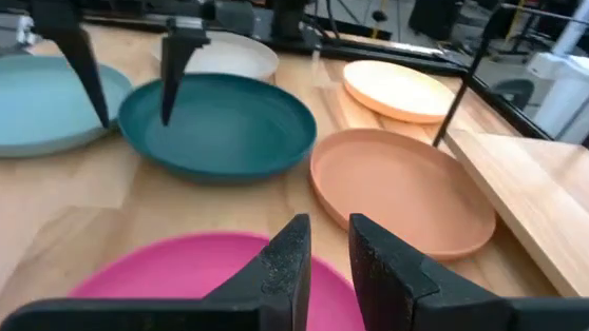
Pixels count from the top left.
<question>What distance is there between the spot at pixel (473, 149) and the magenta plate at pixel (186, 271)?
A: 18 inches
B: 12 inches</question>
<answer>B</answer>
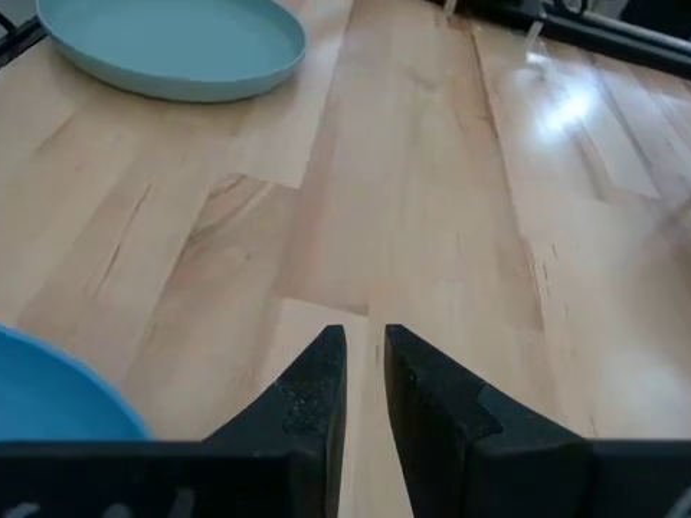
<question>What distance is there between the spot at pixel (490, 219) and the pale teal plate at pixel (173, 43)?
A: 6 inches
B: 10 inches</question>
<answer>B</answer>
